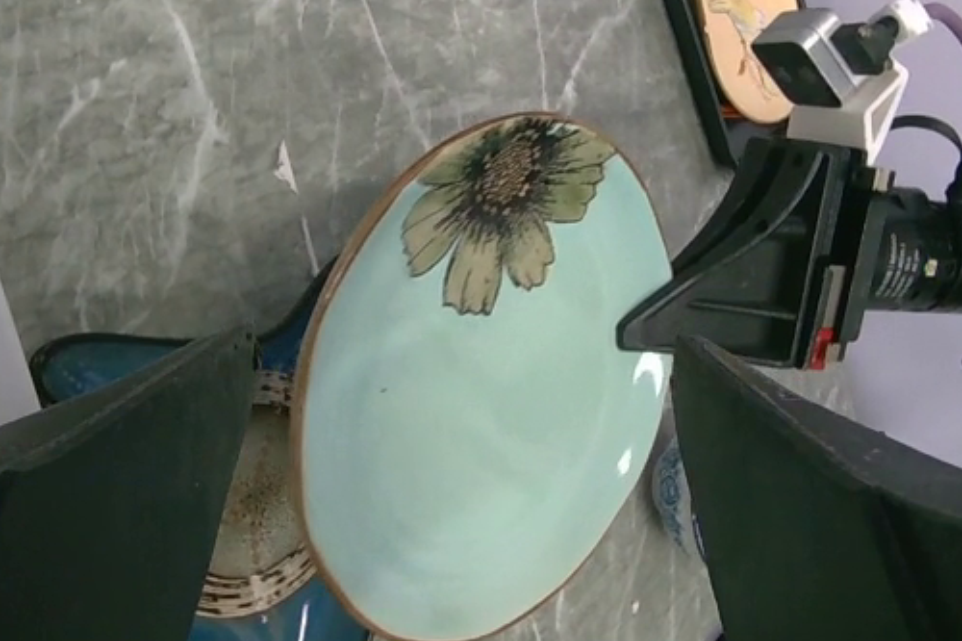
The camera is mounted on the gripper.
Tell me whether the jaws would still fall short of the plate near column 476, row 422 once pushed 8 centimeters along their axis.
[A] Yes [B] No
[B]
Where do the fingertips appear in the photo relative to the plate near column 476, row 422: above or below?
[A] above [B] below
[A]
